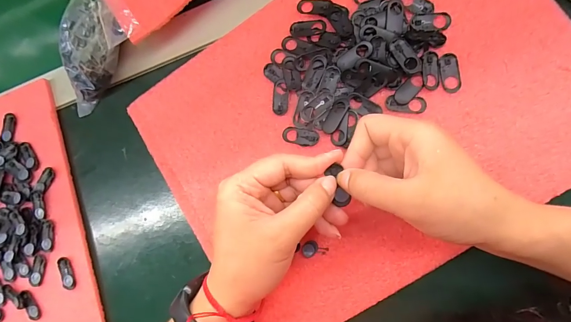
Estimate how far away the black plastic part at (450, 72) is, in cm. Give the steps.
Edge pixels: (446, 53), (452, 93)
Actual size ~ 3.2 cm
Size in pixels = sqrt((452 - 446)**2 + (93 - 53)**2) = 40 px
Focal length ~ 330 px
Distance = focal length * actual size / size in pixels = 330 * 3.2 / 40 = 26.4 cm
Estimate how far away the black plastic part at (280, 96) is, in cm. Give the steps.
Edge pixels: (282, 80), (279, 115)
Actual size ~ 3.1 cm
Size in pixels = sqrt((282 - 279)**2 + (115 - 80)**2) = 35 px
Distance = focal length * actual size / size in pixels = 330 * 3.1 / 35 = 29.2 cm
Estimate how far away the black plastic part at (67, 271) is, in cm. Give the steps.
Edge pixels: (62, 257), (71, 289)
Actual size ~ 3.2 cm
Size in pixels = sqrt((71 - 62)**2 + (289 - 257)**2) = 33 px
Distance = focal length * actual size / size in pixels = 330 * 3.2 / 33 = 32.0 cm
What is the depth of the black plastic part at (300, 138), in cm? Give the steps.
Edge pixels: (282, 133), (318, 140)
Actual size ~ 3.2 cm
Size in pixels = sqrt((318 - 282)**2 + (140 - 133)**2) = 37 px
Distance = focal length * actual size / size in pixels = 330 * 3.2 / 37 = 28.5 cm
